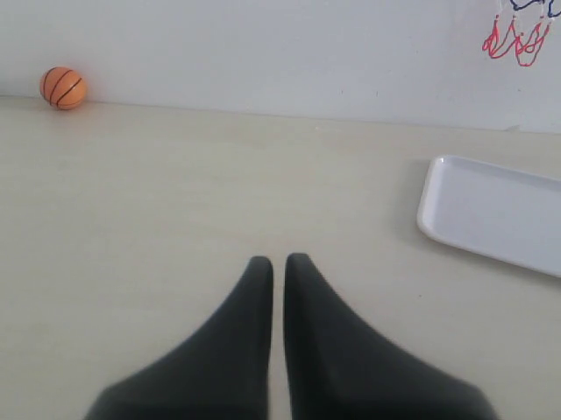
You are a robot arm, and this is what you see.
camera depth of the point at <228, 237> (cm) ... 43.4
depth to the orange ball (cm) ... 63.7
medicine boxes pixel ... Not in the image.
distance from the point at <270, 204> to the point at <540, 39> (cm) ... 44.5
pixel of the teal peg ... No teal peg in view.
